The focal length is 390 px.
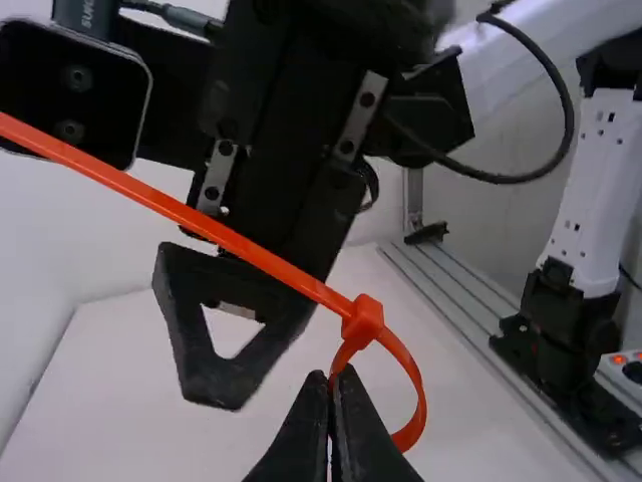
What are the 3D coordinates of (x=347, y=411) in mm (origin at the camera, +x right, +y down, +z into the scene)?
(3, 30, 69)

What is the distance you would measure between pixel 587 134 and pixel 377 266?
54.3 centimetres

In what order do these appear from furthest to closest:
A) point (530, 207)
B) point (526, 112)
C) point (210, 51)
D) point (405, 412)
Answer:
point (530, 207) → point (526, 112) → point (405, 412) → point (210, 51)

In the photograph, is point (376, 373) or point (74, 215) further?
point (74, 215)

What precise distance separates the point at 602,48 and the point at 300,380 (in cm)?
53.2

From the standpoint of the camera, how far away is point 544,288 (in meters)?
0.432

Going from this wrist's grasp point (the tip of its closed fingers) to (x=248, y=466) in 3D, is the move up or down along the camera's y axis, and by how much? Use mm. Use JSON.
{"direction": "down", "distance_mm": 233}

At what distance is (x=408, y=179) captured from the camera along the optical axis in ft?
2.969

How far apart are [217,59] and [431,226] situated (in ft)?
2.626

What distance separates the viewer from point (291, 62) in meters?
0.139

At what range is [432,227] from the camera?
884mm

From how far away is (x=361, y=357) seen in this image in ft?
2.027

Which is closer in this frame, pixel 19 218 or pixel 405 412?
pixel 405 412

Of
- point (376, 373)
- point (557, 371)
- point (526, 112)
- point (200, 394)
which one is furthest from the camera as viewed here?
point (526, 112)

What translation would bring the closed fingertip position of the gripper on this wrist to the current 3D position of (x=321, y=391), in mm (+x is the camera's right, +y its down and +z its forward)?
(-2, -5, -17)

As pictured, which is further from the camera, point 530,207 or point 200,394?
point 530,207

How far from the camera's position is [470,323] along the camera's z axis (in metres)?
0.631

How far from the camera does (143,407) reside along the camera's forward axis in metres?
0.568

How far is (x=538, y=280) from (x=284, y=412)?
366 mm

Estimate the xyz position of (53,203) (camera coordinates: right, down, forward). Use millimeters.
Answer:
(-529, -80, 744)

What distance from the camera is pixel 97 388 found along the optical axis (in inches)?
24.14

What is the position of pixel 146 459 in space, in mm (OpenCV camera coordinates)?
(-231, 271, 489)

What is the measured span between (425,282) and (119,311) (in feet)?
2.055

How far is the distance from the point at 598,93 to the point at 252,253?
0.391 metres

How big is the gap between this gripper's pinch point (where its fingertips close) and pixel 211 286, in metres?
0.073

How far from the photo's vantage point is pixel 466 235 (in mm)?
1034

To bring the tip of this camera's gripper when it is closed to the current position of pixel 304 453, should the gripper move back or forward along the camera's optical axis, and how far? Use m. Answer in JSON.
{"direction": "back", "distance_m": 0.037}
